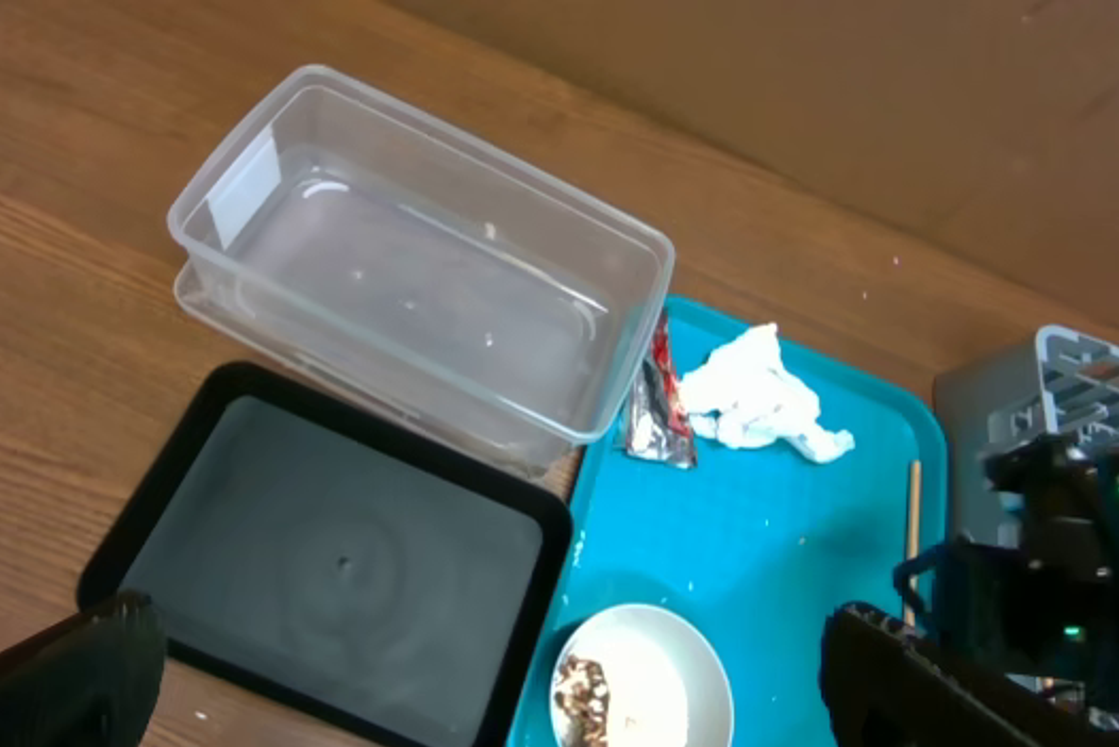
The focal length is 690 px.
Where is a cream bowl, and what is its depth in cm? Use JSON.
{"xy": [641, 682], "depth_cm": 46.2}
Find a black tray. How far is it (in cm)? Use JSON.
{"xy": [326, 562], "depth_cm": 46.6}
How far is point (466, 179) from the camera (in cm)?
54.1
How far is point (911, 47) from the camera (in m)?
0.565
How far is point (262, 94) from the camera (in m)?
0.618
